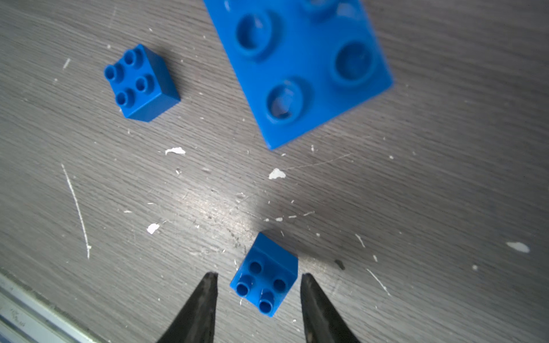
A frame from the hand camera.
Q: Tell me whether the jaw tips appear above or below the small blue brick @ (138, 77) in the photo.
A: below
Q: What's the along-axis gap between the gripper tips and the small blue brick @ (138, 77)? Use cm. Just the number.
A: 6.0
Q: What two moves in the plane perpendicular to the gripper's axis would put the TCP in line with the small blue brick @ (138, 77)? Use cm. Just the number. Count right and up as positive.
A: [-7.7, 8.4]
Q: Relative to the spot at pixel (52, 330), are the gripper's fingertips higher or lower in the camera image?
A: higher
